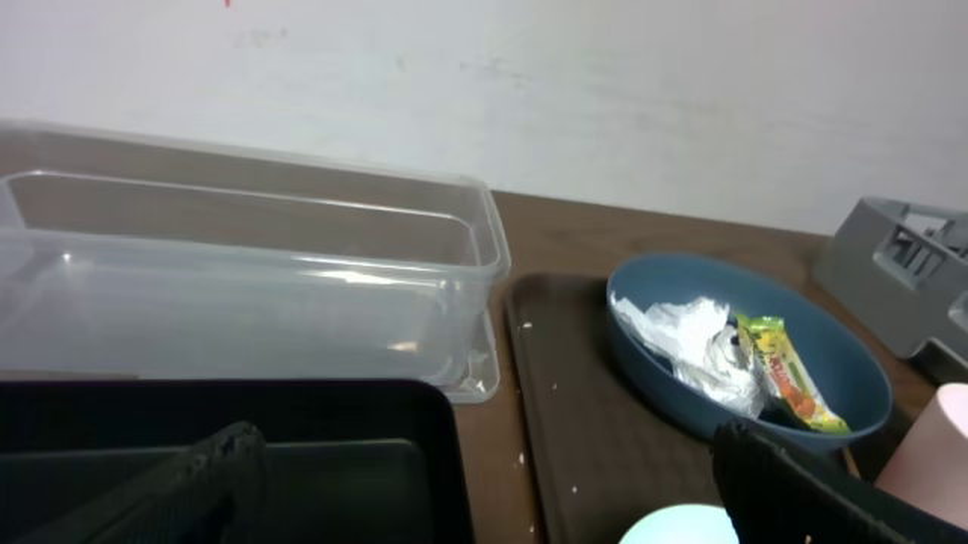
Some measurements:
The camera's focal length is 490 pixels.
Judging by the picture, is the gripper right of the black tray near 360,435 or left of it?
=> right
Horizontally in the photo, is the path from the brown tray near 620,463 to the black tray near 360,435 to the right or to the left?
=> left
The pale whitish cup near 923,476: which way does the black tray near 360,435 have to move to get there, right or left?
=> right
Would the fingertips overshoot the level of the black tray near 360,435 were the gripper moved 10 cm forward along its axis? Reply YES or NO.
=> NO
